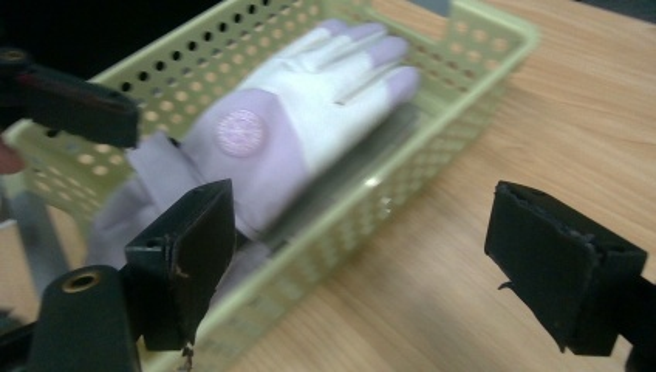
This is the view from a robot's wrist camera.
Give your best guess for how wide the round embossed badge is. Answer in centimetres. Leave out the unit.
3.0

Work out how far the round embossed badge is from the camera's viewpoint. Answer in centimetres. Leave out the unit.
20.1

